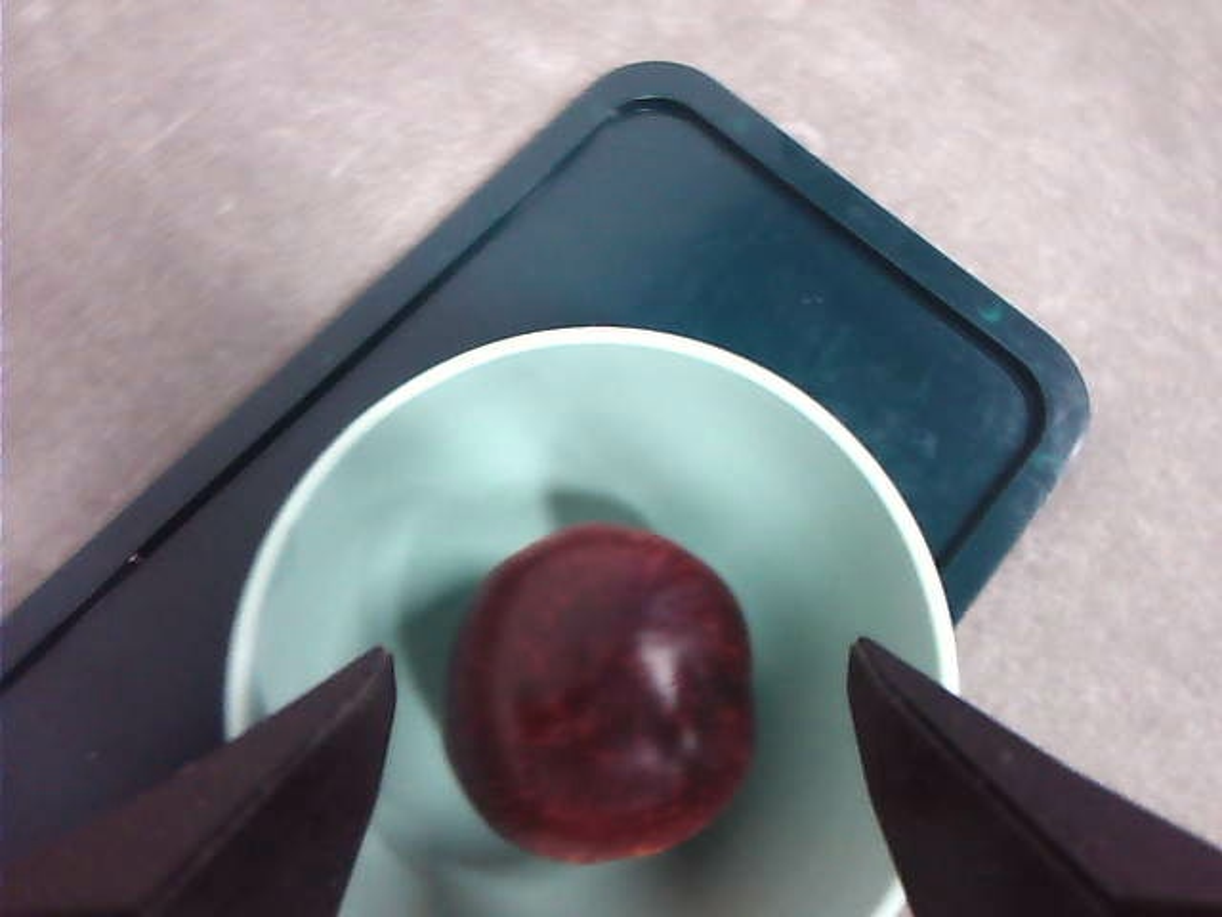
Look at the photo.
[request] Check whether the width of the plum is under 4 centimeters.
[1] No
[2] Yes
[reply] 1
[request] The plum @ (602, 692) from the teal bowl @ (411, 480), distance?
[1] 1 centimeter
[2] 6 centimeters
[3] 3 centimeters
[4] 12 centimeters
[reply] 2
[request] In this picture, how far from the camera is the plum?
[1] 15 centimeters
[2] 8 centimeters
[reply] 1
